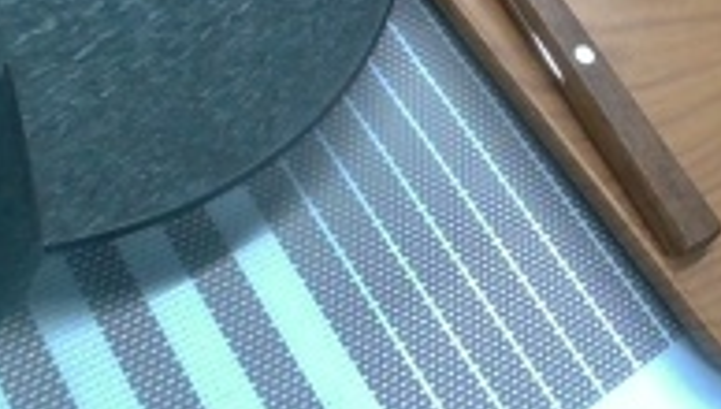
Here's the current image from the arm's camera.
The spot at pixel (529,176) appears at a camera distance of 22.0 cm.
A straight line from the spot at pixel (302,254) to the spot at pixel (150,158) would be 4.3 cm long.
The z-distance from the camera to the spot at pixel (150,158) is 17.8 cm.
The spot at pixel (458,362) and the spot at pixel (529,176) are 5.7 cm apart.
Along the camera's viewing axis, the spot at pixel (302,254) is 19.7 cm out.
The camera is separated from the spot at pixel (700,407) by 20.2 cm.
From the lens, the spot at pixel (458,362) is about 19.4 cm away.
